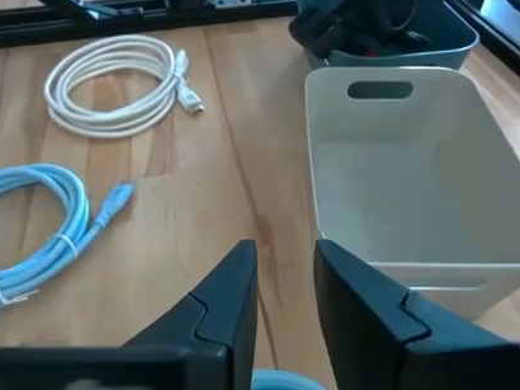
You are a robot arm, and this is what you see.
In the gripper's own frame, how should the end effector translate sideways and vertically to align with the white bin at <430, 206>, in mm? 139 millimetres to the right, 78 millimetres down
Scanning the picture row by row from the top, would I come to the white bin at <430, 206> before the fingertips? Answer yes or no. yes
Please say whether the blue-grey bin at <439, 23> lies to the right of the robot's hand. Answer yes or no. yes
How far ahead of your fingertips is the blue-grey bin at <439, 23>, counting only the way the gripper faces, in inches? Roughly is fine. 15 inches
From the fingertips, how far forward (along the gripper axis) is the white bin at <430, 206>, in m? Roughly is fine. 0.23 metres
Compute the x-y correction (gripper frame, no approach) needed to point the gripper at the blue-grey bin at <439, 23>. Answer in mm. 190 millimetres to the right, 72 millimetres up
